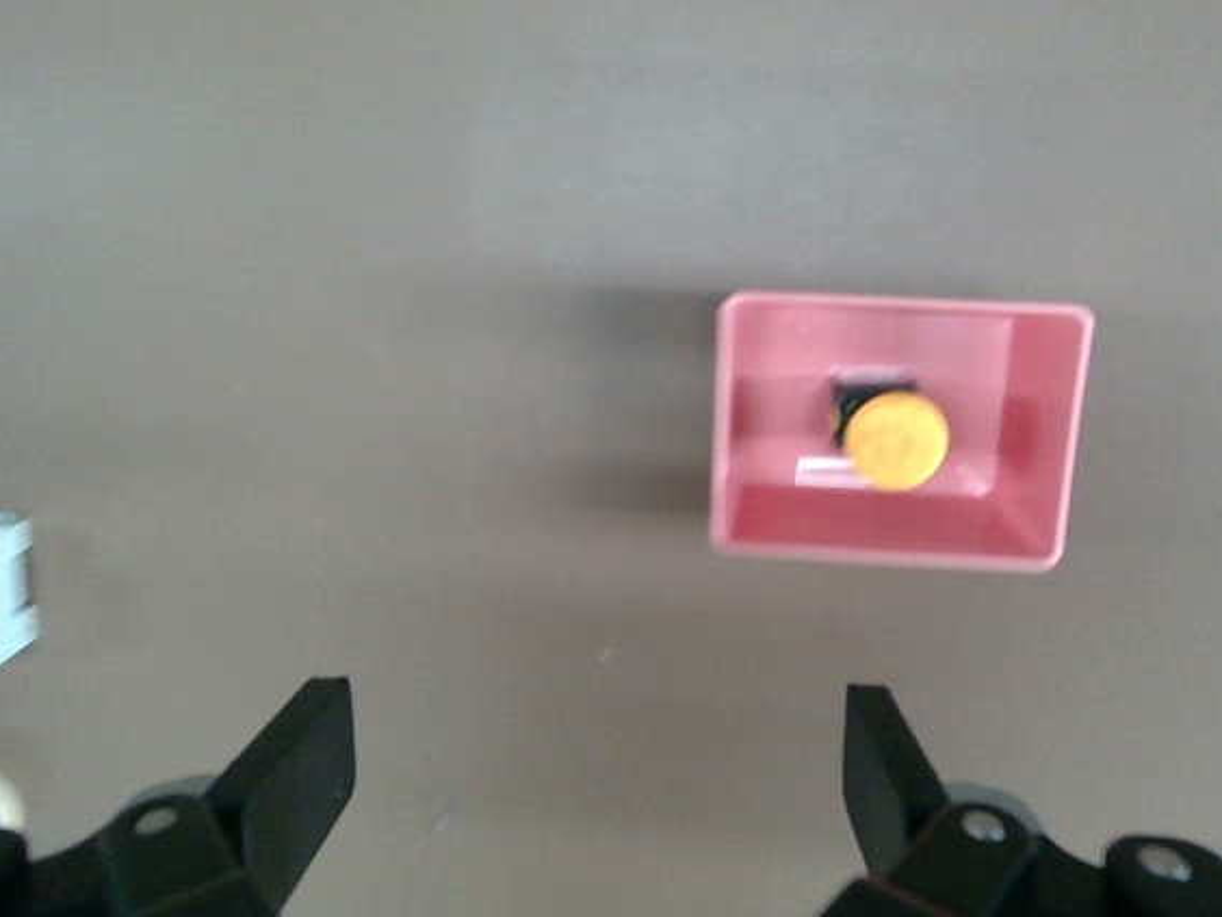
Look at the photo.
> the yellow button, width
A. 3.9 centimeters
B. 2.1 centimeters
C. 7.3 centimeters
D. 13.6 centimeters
A.
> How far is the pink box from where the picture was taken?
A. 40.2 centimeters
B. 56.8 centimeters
A.
